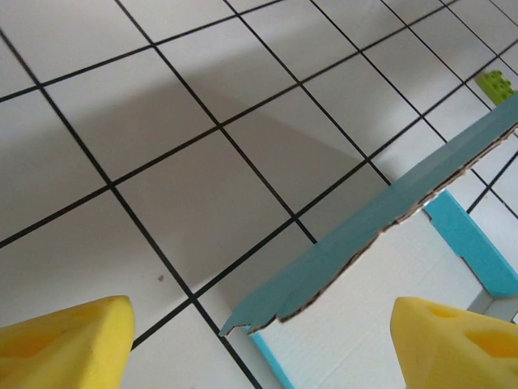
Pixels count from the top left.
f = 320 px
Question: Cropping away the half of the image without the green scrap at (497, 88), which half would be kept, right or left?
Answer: Right.

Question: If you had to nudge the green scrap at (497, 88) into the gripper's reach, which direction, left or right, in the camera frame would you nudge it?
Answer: Left.

